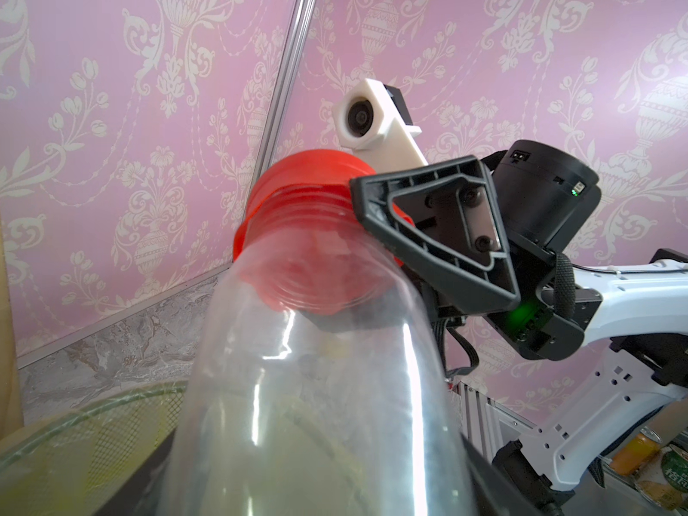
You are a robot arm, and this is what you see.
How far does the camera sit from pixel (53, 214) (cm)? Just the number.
38.7
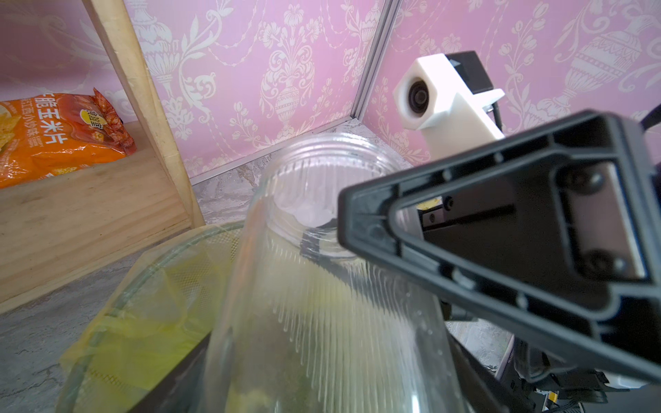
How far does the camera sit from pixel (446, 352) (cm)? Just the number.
6.4
